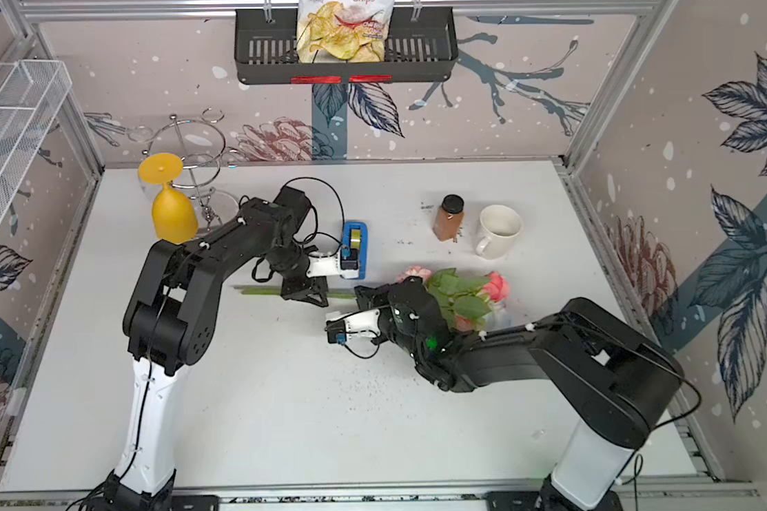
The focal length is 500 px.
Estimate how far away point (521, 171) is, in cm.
122.7
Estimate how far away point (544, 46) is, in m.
1.044
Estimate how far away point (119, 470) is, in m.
0.639
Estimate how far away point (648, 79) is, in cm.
101.9
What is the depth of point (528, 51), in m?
1.061
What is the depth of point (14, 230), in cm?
96.1
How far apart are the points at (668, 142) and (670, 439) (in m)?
0.521
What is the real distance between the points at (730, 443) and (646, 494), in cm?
17.7
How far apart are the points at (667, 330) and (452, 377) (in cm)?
55.5
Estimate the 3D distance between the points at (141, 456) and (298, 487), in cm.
29.0
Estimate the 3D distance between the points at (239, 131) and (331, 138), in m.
0.226
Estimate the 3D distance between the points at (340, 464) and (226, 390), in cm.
22.7
